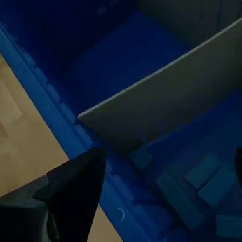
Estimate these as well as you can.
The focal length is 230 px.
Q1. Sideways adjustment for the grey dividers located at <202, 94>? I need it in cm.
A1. The left-right offset of the grey dividers located at <202, 94> with respect to the end effector is 7.0 centimeters right.

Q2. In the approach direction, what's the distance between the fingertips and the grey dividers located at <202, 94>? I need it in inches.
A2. The axial distance from the jaws to the grey dividers located at <202, 94> is 9.1 inches.

